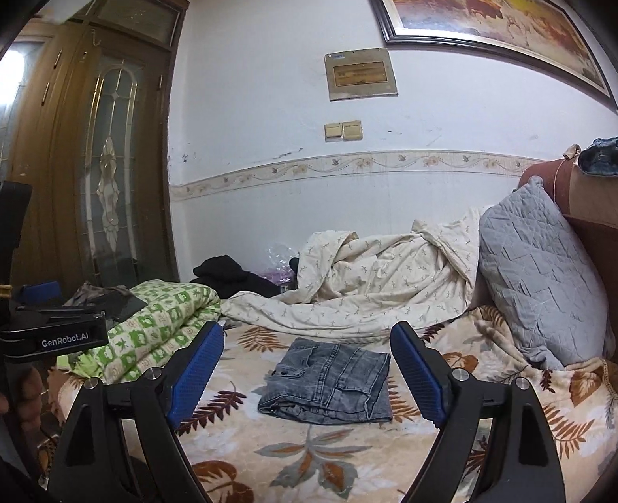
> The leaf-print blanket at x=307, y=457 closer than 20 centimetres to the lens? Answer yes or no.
no
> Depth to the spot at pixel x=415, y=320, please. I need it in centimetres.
61.9 centimetres from the camera.
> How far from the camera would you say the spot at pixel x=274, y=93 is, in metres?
Around 1.047 metres.
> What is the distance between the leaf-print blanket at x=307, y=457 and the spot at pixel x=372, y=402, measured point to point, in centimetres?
That's roughly 14.4 centimetres.
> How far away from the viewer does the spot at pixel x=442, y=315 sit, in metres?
0.604 metres, roughly.
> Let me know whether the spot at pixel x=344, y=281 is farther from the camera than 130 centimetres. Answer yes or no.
no
